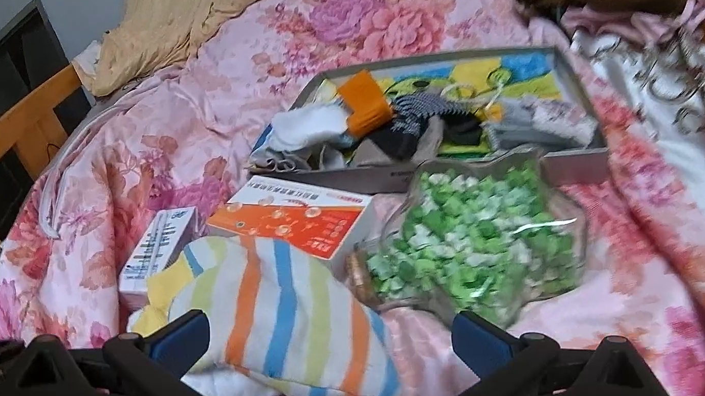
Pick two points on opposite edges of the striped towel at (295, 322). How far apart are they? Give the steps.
True size ≈ 12.6 cm
Edges: (181, 290), (386, 348)
Size in pixels = √((386 − 181)² + (348 − 290)²) = 213 px
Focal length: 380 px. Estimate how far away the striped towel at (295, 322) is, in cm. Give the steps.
Distance from the camera = focal length × true size / size in pixels = 380 × 12.6 / 213 = 22.5 cm
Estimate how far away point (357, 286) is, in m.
0.264
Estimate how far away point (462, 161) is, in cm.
27.7
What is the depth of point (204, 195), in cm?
41.6
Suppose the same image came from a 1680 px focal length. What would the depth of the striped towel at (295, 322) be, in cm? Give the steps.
Distance from the camera = focal length × true size / size in pixels = 1680 × 12.6 / 213 = 99.4 cm
